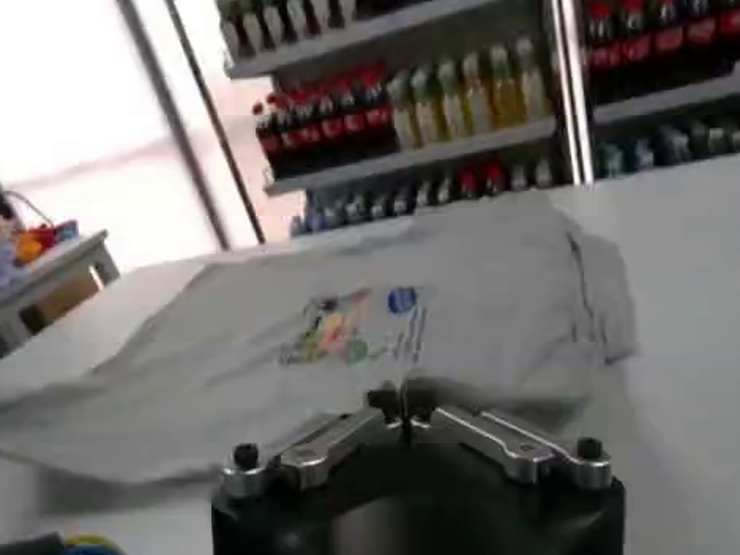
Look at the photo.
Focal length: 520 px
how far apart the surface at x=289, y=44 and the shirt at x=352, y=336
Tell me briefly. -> About 1231 mm apart.
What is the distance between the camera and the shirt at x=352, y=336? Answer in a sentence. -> The shirt at x=352, y=336 sits about 519 mm away.
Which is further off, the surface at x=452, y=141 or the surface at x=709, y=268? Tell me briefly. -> Looks like the surface at x=452, y=141.
